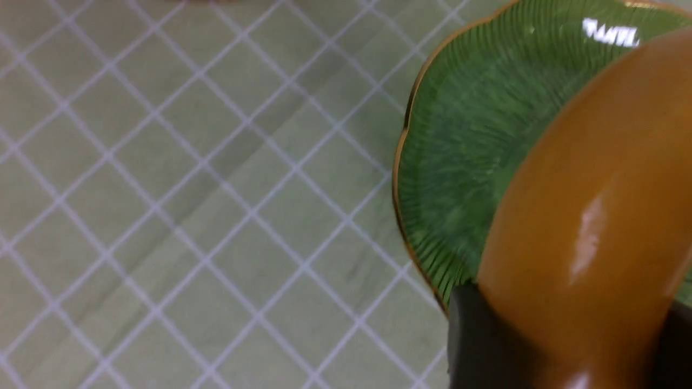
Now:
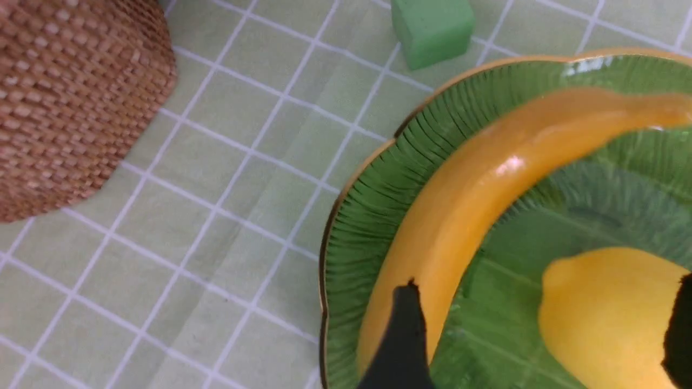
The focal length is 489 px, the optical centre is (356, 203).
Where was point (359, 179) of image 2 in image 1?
[458, 44]
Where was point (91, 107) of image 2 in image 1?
out of view
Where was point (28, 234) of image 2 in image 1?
[176, 20]
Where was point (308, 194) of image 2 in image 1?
[404, 59]
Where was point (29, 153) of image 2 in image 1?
out of view
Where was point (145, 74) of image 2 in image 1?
out of view
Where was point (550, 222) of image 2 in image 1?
hidden
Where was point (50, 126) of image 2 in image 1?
out of view
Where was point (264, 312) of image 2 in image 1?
[346, 132]
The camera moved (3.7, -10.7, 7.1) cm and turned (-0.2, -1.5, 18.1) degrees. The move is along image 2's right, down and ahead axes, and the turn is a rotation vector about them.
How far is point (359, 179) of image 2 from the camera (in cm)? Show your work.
In image 1: (458, 44)
Lens distortion: small
Corrected for the turn = (458, 44) rotated by (0.2, 1.5, -18.1) degrees = (416, 15)
Parallax in y = 15 - 179 = -164 px
Pixels from centre = 15 - 203 = -188 px
Depth = (focal length × move down - pixels from centre × move ahead) / parallax = (489 × (-10.7) - (-188) × 7.1) / (-164) = (-5232.3 - (-1334.8)) / (-164) = -3897.5 / (-164) = 23.8 cm
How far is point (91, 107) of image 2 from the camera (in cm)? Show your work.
In image 1: out of view, so can't triangulate
Depth by eye ≈ 24.5 cm
